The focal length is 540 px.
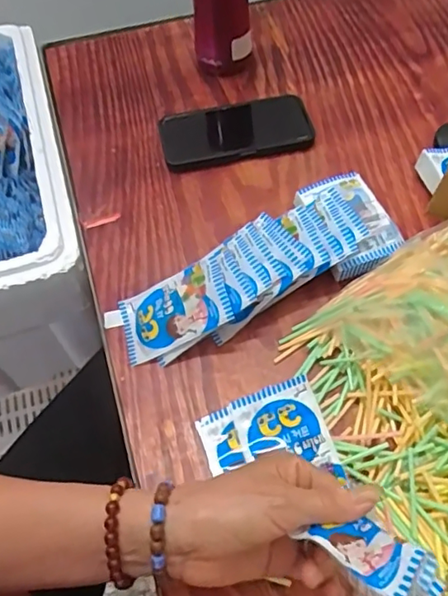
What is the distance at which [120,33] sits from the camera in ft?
2.458

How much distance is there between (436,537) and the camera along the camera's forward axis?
0.380 m

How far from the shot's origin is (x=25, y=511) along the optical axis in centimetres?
32.5

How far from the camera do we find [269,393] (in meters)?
0.430

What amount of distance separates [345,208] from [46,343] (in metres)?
0.359

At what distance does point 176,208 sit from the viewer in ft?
1.889

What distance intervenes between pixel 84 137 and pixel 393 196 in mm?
358

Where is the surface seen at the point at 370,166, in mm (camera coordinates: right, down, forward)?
(161, -144, 590)

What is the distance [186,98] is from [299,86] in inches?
5.60

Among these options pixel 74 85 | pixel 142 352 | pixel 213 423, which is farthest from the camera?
pixel 74 85

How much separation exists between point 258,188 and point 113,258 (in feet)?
0.567

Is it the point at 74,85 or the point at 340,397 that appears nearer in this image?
the point at 340,397

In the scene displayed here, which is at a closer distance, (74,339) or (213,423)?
(213,423)

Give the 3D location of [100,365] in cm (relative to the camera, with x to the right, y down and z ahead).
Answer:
(-14.4, 7.9, 64.2)

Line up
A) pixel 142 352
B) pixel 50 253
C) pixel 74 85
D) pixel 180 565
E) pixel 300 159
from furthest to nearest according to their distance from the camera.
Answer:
pixel 74 85 → pixel 300 159 → pixel 50 253 → pixel 142 352 → pixel 180 565

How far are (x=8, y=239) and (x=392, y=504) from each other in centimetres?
53.6

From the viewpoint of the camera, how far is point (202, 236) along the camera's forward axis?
565 millimetres

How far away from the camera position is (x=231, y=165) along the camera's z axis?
0.601 metres

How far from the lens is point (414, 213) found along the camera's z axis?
559mm

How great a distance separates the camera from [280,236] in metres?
0.499

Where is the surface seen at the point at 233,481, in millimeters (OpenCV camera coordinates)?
(6, 112, 331)

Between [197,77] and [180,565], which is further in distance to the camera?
[197,77]

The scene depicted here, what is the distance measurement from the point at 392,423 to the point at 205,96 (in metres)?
0.457
